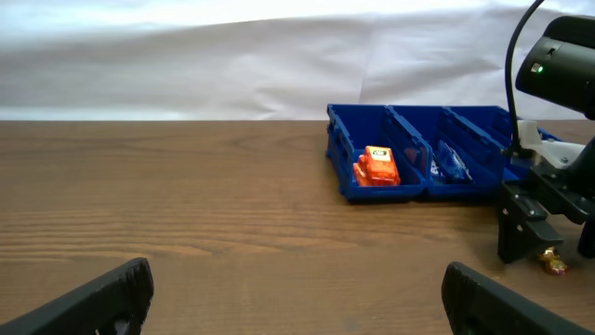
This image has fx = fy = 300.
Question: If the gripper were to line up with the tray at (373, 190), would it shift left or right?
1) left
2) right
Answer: 2

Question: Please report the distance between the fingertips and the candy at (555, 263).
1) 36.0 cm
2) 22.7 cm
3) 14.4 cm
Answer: 1

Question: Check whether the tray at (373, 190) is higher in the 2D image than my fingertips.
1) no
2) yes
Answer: 2

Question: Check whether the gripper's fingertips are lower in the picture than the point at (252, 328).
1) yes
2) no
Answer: 2

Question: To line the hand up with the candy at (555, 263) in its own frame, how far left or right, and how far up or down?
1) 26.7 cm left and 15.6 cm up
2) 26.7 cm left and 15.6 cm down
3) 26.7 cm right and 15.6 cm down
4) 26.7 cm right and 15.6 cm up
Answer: 3

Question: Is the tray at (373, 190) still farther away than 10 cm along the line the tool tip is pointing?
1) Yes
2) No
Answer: 1

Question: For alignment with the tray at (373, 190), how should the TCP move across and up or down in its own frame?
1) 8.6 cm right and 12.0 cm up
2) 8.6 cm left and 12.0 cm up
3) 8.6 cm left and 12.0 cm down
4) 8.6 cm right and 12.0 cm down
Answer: 4

